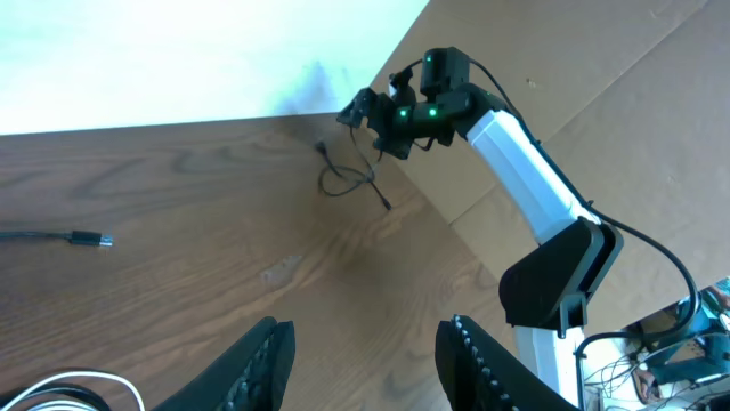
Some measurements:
Input: Is the spot at pixel (x=333, y=206) less than 100 cm from the camera?
A) Yes B) No
Output: A) Yes
Input: How much more distant from the viewpoint is the spot at pixel (x=673, y=212) than the spot at pixel (x=372, y=377)?
A) 9.2 cm B) 30.1 cm C) 54.5 cm D) 16.6 cm
Output: D) 16.6 cm
Input: Depth of the spot at pixel (x=607, y=381) from the viewer?
A) 261.7 cm B) 137.0 cm
Output: A) 261.7 cm
Input: How far off is the spot at pixel (x=495, y=170) from whoever took this picture?
A) 45.3 cm B) 25.0 cm
Output: A) 45.3 cm
